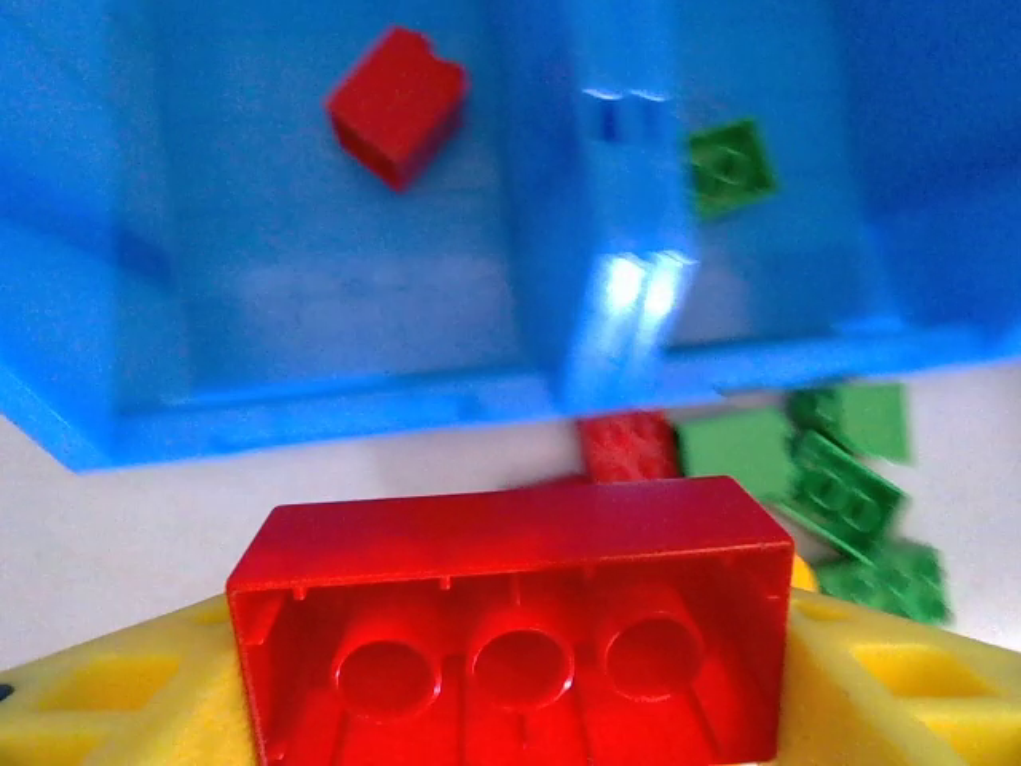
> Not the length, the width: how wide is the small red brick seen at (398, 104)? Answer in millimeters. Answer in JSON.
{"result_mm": 39}
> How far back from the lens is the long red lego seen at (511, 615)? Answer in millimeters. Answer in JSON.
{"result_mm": 69}
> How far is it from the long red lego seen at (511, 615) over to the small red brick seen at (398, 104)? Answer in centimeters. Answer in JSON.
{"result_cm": 18.9}
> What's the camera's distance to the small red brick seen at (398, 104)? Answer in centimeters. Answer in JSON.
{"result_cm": 21.1}
